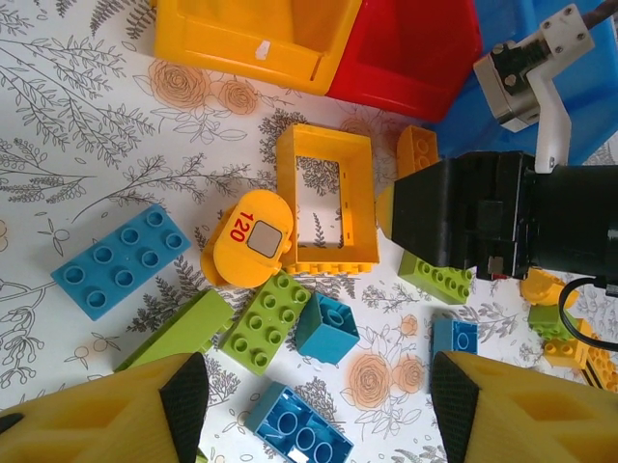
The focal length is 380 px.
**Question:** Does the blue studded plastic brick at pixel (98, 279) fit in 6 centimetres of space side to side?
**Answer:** yes

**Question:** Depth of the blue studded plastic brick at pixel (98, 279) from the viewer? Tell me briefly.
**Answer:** Close to 19.1 centimetres.

